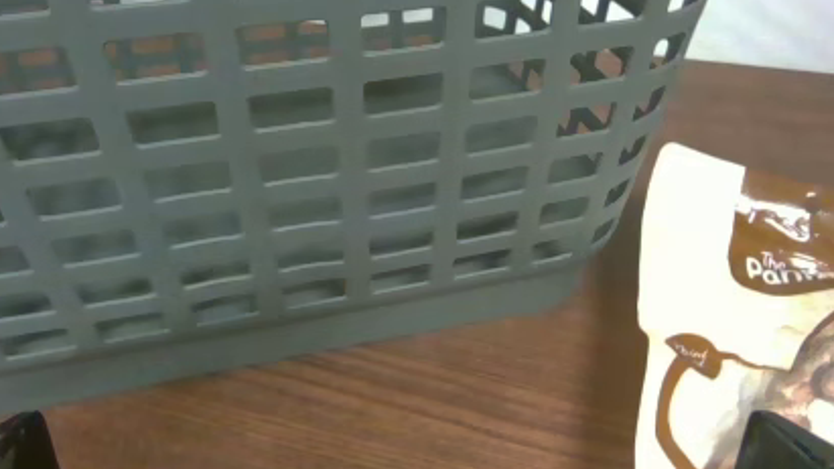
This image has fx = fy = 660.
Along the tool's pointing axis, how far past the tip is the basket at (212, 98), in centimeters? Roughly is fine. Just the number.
12
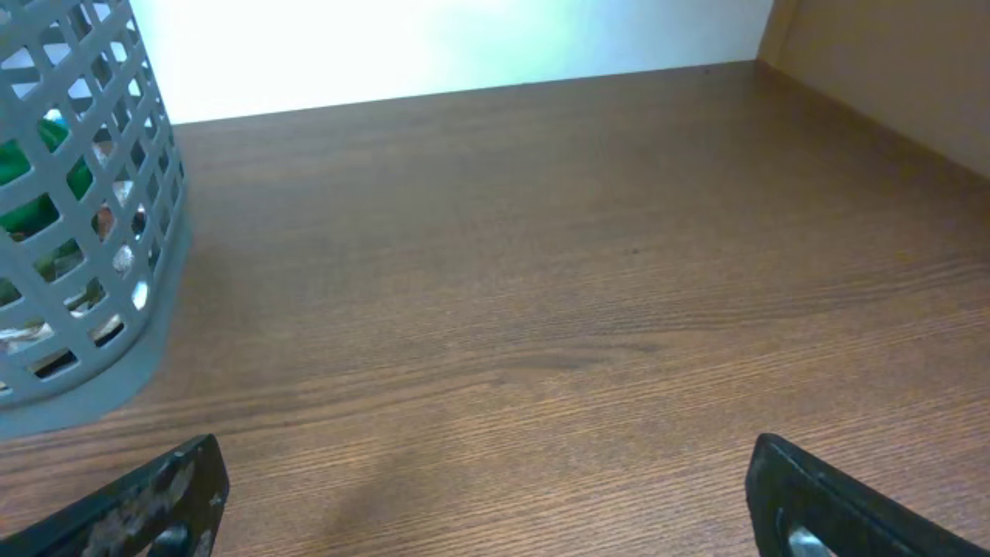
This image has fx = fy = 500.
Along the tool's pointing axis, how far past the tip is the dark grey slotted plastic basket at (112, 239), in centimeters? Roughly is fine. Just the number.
16
